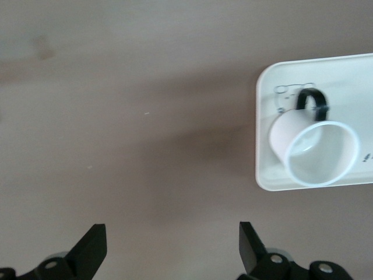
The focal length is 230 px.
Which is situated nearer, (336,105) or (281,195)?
(336,105)

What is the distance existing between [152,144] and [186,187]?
103mm

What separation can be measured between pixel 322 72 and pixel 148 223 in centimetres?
39.6

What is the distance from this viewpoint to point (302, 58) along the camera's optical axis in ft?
1.062

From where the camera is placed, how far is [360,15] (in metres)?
0.302

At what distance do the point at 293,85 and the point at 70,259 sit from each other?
1.130 ft

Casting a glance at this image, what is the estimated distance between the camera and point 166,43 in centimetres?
31.8

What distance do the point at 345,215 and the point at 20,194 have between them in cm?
61.9

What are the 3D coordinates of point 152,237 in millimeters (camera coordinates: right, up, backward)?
(-74, -194, -457)

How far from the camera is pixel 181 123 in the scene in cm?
36.3

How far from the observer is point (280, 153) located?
1.055ft

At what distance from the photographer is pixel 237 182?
40.5 cm

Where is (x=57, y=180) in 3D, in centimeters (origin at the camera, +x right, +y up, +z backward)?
(-23.6, -6.8, -40.5)

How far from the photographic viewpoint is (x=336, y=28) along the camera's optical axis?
1.012 ft

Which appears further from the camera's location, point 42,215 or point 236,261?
point 236,261

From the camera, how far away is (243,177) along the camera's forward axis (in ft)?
1.315

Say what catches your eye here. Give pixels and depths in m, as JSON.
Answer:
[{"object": "cup", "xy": [315, 153], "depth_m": 0.382}, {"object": "tray", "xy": [269, 111], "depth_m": 0.353}]

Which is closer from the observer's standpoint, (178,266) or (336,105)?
(336,105)
